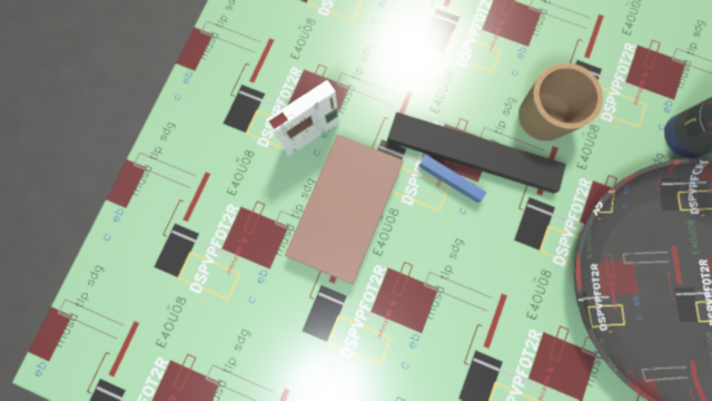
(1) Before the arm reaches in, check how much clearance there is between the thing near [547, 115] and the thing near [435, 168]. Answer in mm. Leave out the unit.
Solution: 77
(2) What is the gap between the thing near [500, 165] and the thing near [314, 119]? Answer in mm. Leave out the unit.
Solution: 52
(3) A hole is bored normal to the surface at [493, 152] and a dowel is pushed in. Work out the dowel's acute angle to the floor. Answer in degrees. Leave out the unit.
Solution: 90
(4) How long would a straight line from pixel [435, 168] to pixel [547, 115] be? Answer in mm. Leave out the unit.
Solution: 110
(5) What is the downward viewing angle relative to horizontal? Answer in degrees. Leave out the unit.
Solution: 80
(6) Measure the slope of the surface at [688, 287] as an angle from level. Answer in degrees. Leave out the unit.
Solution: 0
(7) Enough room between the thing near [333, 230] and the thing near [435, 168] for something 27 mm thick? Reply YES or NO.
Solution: NO.
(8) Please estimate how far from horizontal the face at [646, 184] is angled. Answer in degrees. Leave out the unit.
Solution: 29
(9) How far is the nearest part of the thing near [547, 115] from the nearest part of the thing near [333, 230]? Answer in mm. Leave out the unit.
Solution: 126
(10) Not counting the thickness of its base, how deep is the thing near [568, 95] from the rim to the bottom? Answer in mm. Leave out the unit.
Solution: 46
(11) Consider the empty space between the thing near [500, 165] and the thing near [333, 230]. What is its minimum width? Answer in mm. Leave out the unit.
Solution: 17
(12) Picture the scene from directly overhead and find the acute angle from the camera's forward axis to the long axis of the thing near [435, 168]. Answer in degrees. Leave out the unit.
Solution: 54
